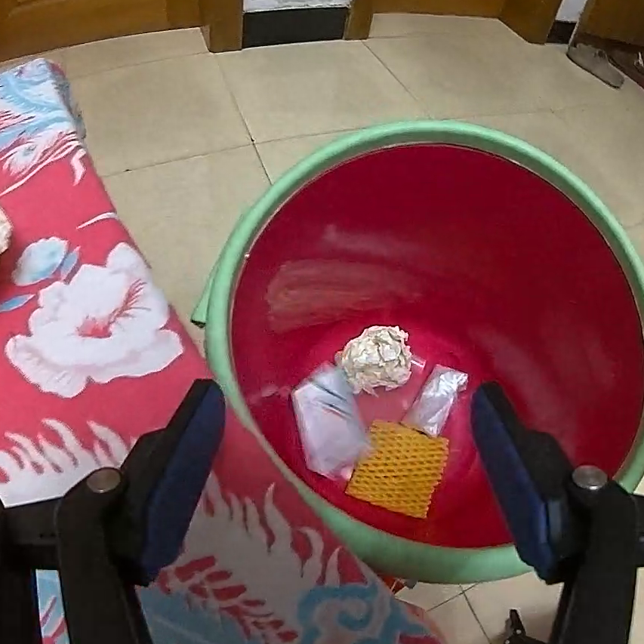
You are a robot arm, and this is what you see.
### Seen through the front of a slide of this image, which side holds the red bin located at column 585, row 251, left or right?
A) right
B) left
A) right

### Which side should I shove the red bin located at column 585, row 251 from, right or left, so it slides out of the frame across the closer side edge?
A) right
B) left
B) left

